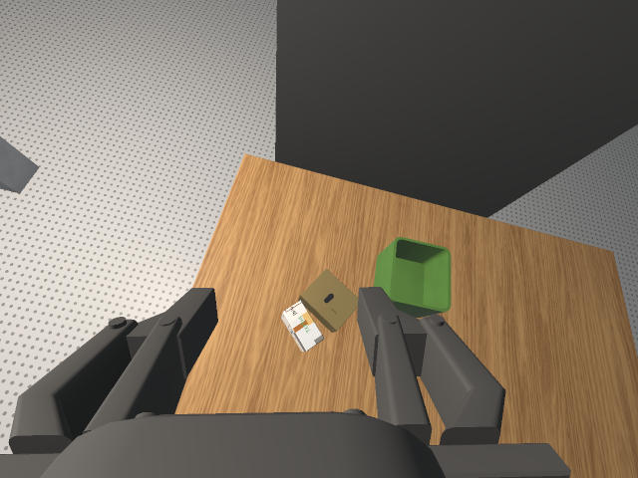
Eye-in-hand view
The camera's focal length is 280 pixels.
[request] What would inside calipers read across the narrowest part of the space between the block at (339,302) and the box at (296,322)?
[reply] ~0.010 meters
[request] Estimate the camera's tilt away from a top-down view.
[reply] ~23 deg
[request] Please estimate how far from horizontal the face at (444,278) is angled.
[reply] ~88 deg
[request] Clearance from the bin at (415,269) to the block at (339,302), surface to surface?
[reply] ~0.027 meters
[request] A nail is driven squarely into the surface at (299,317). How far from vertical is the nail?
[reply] ~0 deg
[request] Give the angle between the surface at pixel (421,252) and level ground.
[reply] ~90 deg
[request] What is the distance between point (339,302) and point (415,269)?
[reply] ~0.150 meters
